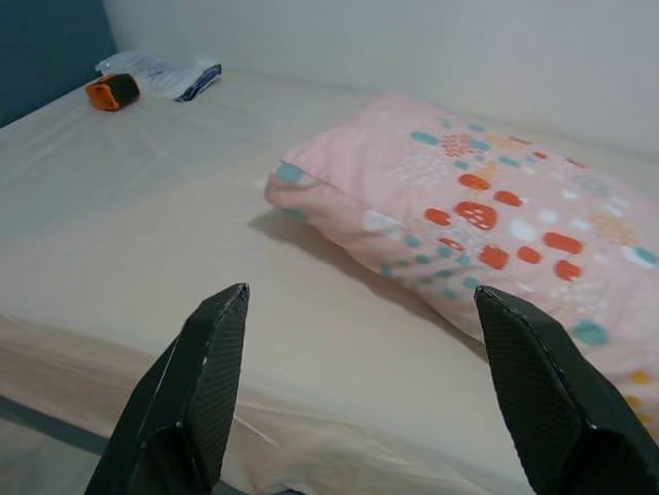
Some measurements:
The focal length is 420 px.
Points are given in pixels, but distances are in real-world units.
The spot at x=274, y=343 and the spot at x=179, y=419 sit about 41.9 centimeters from each other.
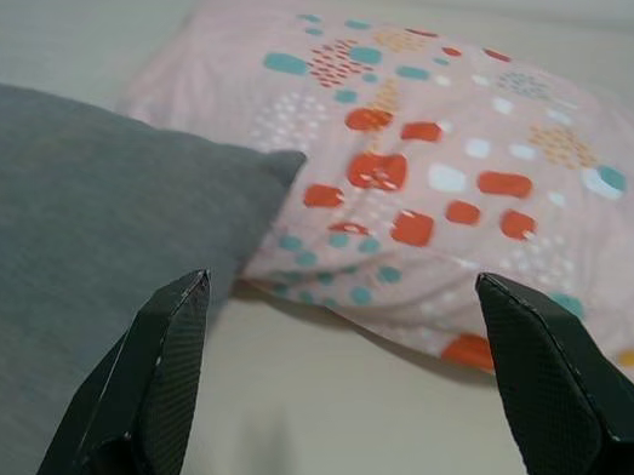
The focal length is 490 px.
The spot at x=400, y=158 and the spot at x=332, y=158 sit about 5.1 centimeters from each other.
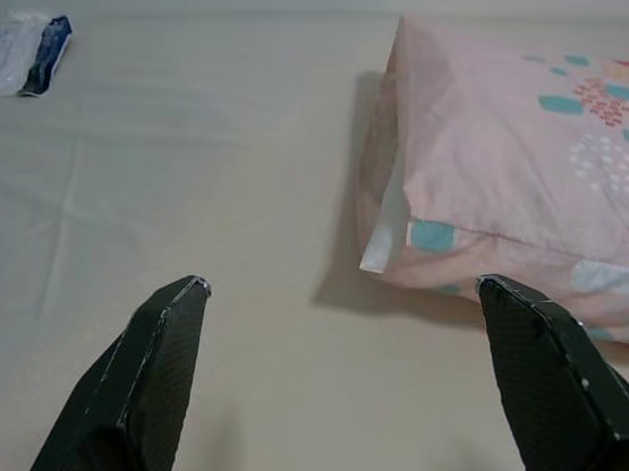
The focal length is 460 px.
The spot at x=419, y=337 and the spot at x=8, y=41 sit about 81.2 centimeters from each other.
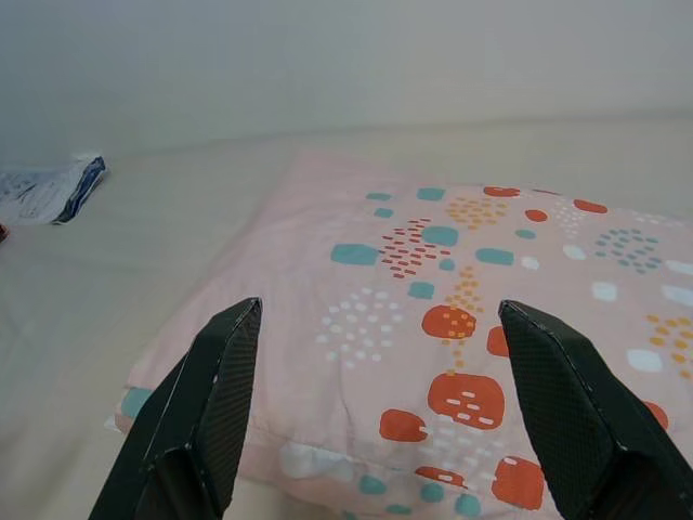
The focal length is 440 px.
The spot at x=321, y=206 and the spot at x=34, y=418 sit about 40.1 centimeters from each other.
